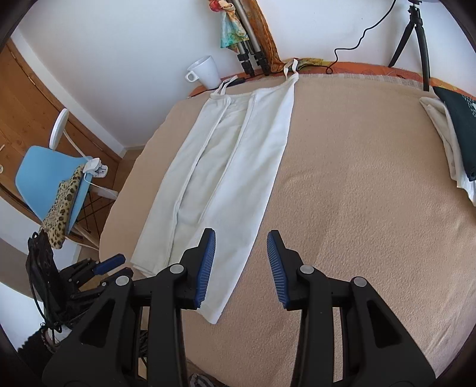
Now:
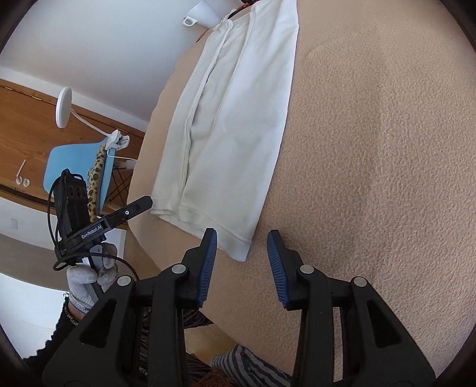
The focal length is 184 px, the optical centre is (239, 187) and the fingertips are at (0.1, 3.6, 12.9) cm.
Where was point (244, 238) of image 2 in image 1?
[217, 308]
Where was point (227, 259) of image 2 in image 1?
[202, 319]
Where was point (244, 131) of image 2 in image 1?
[225, 238]
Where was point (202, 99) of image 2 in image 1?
[190, 183]
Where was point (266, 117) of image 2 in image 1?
[242, 234]
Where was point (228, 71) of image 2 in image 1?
[218, 166]
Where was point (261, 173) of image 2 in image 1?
[234, 274]
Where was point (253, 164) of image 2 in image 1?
[228, 266]
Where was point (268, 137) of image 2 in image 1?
[241, 251]
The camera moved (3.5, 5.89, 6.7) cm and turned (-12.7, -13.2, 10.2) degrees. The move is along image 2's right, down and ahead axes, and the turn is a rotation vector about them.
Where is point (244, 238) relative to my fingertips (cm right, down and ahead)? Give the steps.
In image 1: (217, 308)
Lens distortion: significant, but it mostly cancels in the depth
Corrected for the turn = (217, 308) rotated by (12.7, 13.2, -10.2) degrees = (276, 255)
Shift in x = 276 - 244 = 32 px
Pixels from centre = 276 - 239 = 37 px
Depth = (focal length * move right - pixels from centre * move ahead) / shift = (184 * 3.5 - 37 * 6.7) / 32 = (644 - 247.9) / 32 = 396.1 / 32 = 12.4 cm
Right of the camera ≈ 0.3 cm
Down from the camera ≈ 3.6 cm
From the fingertips = (right, down, depth) - fingertips = (0.3, 3.6, 12.4) - (0.1, 3.6, 12.9) = (0.2, 0.0, -0.5) cm
Between the fingers? yes
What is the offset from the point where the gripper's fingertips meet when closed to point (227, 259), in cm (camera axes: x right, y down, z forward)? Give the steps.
In image 1: (202, 319)
Lens distortion: too large to triangulate
Depth by eye ≈ 14.1 cm
Right of the camera ≈ -1.0 cm
Down from the camera ≈ 5.8 cm
From the fingertips = (right, down, depth) - fingertips = (-1.0, 5.8, 14.1) - (0.1, 3.6, 12.9) = (-1.1, 2.2, 1.2) cm
Between the fingers? no
